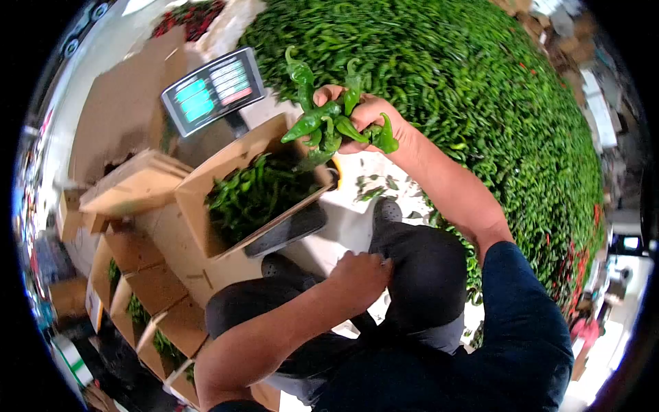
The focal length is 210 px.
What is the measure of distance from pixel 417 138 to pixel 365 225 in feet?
1.638

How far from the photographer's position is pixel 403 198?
0.778 m

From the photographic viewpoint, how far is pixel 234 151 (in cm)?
37.7

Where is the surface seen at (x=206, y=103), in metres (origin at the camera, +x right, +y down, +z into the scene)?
(-0.307, -0.250, 0.387)

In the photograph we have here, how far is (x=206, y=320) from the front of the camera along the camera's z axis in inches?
10.27

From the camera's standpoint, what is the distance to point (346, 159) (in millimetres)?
751

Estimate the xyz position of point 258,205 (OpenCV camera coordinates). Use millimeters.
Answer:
(-185, -7, 483)

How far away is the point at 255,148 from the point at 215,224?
204 mm

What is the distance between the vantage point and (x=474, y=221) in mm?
279

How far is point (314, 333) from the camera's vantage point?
0.749ft

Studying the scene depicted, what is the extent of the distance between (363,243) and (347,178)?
0.242 metres

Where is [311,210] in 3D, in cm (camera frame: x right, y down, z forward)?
(-7.3, 0.8, 63.6)

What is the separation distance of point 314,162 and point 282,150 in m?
0.257

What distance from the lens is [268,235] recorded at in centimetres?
60.4

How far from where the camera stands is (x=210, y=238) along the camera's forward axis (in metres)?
0.432

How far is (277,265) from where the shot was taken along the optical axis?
26.06 inches
